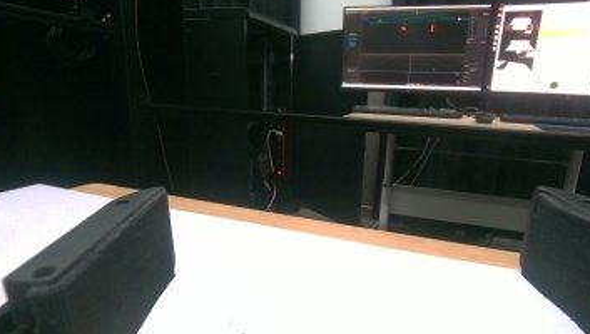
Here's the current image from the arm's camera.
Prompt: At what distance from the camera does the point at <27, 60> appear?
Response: I'd say 1.161 m.

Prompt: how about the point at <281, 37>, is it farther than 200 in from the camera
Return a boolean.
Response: false

